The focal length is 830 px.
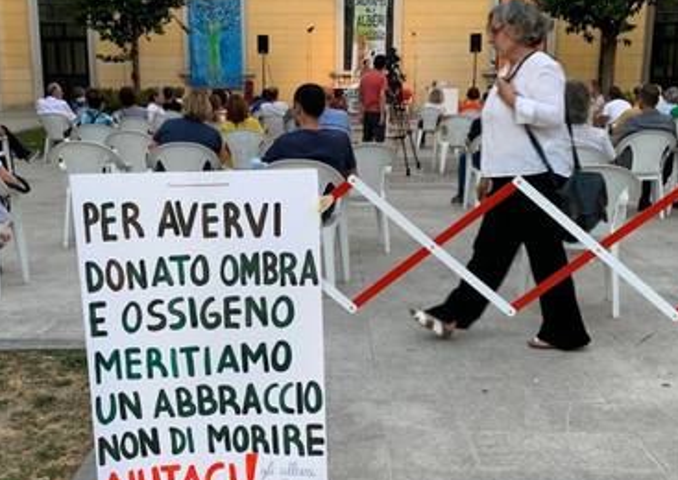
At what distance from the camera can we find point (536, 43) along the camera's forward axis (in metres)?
3.96

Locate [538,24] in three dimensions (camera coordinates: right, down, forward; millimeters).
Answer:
(922, -993, 3925)

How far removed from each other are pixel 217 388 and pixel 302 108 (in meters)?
3.35

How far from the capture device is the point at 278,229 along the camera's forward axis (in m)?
2.25

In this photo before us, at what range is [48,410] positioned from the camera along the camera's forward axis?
347 cm

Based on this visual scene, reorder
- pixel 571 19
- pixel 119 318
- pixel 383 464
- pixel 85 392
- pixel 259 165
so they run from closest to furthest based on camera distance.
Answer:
pixel 119 318
pixel 383 464
pixel 85 392
pixel 259 165
pixel 571 19

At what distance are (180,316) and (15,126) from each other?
62.1 feet

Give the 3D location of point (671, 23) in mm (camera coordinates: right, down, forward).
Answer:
(9853, -6413, 25240)

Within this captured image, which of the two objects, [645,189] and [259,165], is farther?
[645,189]

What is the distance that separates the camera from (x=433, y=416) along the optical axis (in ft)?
11.3

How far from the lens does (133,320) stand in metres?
2.26

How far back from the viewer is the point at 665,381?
3.89m

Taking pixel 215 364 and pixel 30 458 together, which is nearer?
pixel 215 364

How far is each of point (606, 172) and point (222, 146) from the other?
10.4 feet

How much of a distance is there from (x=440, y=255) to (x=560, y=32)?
75.1ft

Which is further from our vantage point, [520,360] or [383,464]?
[520,360]

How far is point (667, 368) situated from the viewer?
13.3ft

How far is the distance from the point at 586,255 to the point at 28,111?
75.7ft

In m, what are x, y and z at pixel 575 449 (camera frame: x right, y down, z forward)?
(0.90, 0.80, 3.14)

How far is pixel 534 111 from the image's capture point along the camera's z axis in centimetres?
387

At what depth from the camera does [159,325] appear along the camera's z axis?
227 cm

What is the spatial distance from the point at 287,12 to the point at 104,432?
77.4 ft

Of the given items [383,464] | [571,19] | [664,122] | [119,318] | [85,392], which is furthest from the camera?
[571,19]
